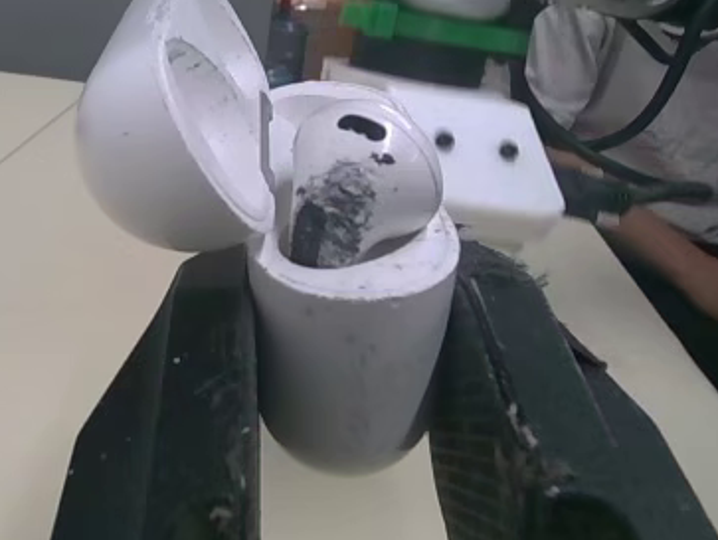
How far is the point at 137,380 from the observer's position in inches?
2.57

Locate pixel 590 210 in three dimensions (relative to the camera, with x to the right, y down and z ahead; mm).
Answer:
(77, -20, 274)

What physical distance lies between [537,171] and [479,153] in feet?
0.057

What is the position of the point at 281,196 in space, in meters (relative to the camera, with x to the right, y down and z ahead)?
(-0.008, -0.007, 0.075)

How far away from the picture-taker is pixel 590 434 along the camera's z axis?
0.215 feet

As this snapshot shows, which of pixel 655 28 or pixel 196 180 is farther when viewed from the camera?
pixel 655 28

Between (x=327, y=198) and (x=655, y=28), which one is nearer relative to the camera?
(x=327, y=198)

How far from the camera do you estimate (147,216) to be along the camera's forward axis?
0.239ft

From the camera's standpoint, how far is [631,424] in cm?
6.7

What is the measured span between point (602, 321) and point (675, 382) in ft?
0.180

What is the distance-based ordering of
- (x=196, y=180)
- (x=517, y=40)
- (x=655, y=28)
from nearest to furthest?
(x=196, y=180)
(x=517, y=40)
(x=655, y=28)

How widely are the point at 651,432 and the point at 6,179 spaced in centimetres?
46.2

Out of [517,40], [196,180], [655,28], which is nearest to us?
[196,180]

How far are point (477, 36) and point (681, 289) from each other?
2.665ft

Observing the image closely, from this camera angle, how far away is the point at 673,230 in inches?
39.26

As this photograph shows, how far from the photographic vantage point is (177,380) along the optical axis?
6.4cm

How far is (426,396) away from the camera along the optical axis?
7.9 cm

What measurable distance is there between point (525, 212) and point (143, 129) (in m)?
0.168

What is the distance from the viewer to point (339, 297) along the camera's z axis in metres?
0.069

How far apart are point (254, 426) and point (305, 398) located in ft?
0.039

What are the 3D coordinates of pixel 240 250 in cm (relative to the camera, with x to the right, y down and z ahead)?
(-1.2, -0.2, 7.7)

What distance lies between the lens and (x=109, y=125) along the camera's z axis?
0.067 metres
